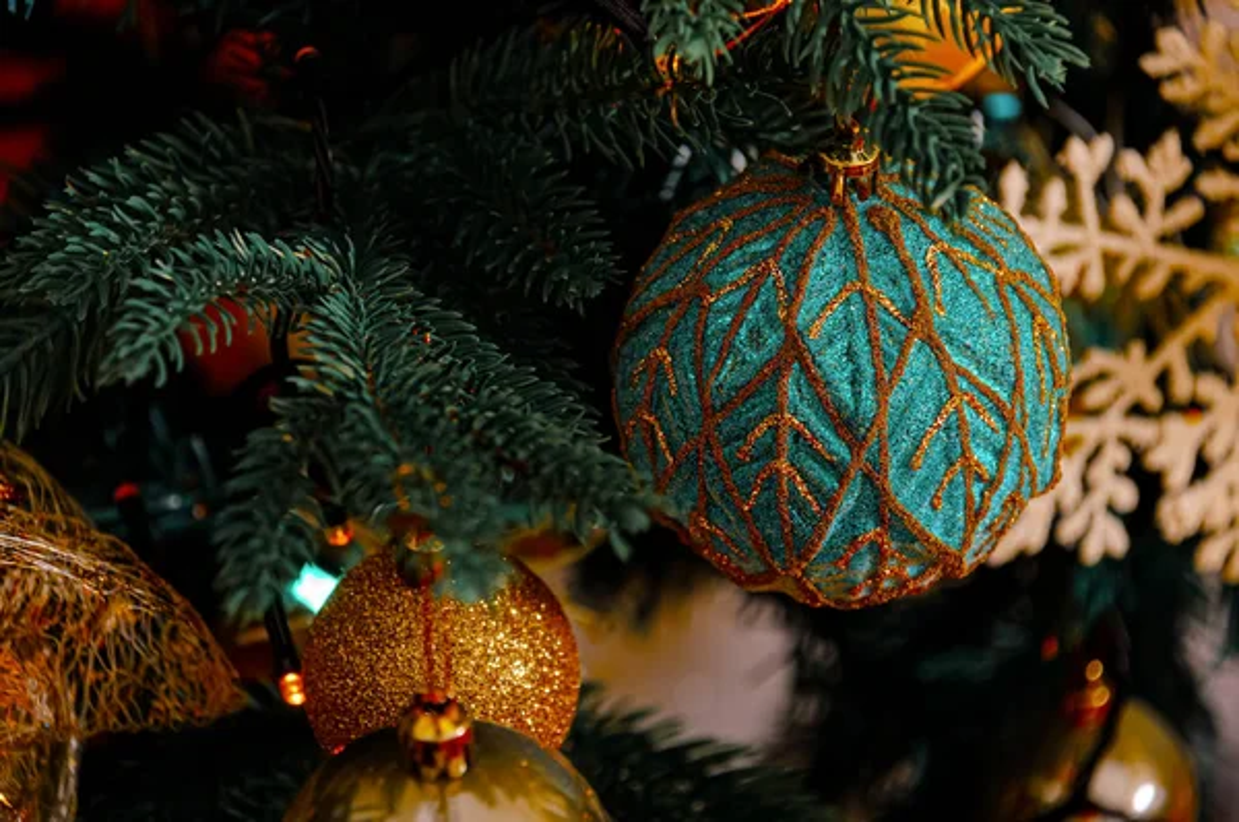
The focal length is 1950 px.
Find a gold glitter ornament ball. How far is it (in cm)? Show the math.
Position in the image: (438, 655)
Opposite edges: (304, 653), (579, 661)
Span in the image = sqrt((579 - 304)**2 + (661 - 653)**2) = 275 px
Physical span ~ 5.7 cm
Distance = focal length * physical span / span in the image = 1950 * 5.7 / 275 = 40.4 cm
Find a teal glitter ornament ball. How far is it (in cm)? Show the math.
Position in the image: (841, 383)
Opposite edges: (622, 337), (1060, 432)
Span in the image = sqrt((1060 - 622)**2 + (432 - 337)**2) = 448 px
Physical span ~ 8.5 cm
Distance = focal length * physical span / span in the image = 1950 * 8.5 / 448 = 37.0 cm
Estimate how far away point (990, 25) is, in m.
0.349
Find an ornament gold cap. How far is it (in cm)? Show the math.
Position in the image: (436, 736)
Opposite edges: (430, 692), (442, 777)
Span in the image = sqrt((442 - 430)**2 + (777 - 692)**2) = 86 px
Physical span ~ 1.6 cm
Distance = focal length * physical span / span in the image = 1950 * 1.6 / 86 = 36.3 cm
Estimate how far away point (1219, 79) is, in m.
0.533
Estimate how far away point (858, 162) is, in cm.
37.0
